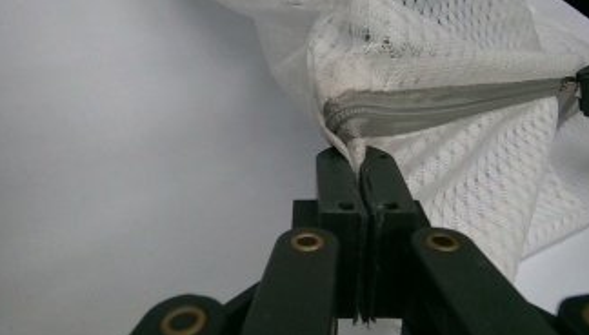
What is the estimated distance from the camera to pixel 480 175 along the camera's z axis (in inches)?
7.04

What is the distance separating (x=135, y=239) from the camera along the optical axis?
5.70 inches

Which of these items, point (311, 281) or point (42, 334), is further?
point (42, 334)

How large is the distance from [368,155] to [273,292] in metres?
0.061

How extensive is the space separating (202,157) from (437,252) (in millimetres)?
125

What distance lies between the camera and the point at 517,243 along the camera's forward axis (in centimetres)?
17.1

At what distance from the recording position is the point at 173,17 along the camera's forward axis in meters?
0.224

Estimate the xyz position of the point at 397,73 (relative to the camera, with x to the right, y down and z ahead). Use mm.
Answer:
(39, -36, 148)

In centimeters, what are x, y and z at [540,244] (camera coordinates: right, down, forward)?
(12.2, 3.8, 19.0)

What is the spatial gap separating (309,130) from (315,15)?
6.0cm

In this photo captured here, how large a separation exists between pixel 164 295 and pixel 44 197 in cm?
5.7

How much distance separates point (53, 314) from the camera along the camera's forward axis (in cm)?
12.5

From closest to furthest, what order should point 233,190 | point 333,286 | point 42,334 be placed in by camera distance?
point 333,286, point 42,334, point 233,190

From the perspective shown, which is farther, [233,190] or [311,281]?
[233,190]

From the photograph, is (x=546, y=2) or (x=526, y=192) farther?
(x=546, y=2)

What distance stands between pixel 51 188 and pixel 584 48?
390mm

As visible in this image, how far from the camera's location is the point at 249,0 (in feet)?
0.530

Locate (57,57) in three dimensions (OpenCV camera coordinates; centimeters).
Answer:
(-11.0, -5.1, 18.5)

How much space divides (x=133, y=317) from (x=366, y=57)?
4.71 inches

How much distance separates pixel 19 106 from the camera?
0.165 meters

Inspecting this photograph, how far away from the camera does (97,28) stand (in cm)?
20.3

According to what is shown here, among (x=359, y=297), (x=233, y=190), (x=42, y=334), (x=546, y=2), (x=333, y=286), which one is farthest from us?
(x=546, y=2)

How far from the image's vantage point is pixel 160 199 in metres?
0.157
